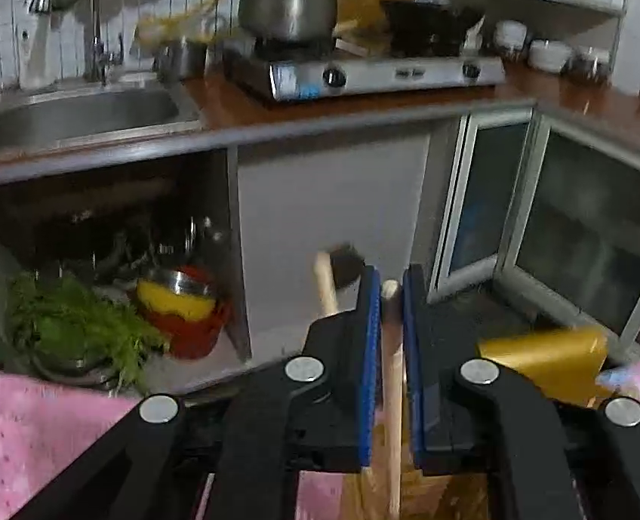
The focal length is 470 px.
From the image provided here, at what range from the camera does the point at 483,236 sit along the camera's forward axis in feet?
4.59

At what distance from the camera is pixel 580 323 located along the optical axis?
1.26m

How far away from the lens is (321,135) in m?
0.96

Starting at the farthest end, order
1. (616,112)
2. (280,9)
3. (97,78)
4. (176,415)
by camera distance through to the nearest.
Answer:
1. (616,112)
2. (97,78)
3. (280,9)
4. (176,415)

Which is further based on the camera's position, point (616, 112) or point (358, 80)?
point (616, 112)

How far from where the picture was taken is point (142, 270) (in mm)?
1196

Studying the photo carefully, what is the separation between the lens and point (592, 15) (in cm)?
137.1

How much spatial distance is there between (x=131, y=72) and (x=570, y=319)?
4.790 feet

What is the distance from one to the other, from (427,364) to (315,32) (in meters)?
1.04

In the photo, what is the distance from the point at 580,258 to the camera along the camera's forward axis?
1.24 meters

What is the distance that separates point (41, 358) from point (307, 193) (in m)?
0.72

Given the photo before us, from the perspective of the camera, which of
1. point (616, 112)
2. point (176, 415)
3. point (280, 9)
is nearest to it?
point (176, 415)

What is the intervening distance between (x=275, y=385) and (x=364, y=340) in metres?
0.02

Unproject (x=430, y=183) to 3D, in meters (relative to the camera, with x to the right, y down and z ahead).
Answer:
(0.295, -0.204, 1.212)

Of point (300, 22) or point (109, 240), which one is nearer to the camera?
point (300, 22)

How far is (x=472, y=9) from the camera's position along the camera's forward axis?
109.0 centimetres

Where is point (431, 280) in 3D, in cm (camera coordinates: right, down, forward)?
(32.8, 6.5, 136.7)

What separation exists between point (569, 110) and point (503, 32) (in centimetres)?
61.8

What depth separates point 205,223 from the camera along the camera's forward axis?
113.1 cm

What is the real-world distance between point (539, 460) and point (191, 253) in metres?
1.25

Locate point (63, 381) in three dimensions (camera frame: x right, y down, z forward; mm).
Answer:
(-573, 293, 904)

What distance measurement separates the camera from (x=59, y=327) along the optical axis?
3.087 feet

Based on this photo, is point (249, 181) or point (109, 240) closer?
point (249, 181)
